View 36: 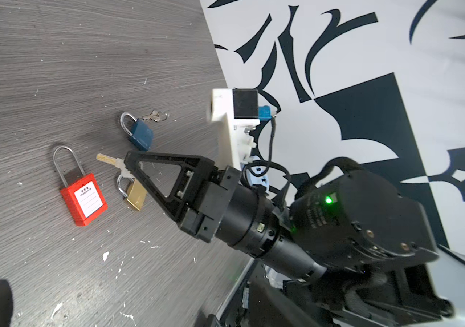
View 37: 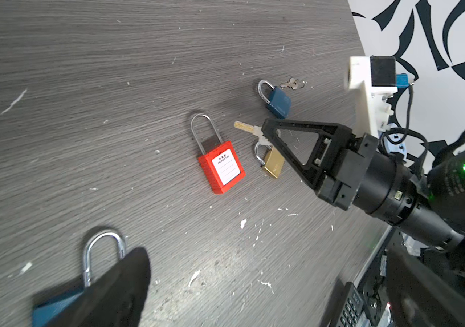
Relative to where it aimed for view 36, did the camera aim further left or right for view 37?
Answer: Left.
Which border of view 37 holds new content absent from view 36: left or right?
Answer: Left.
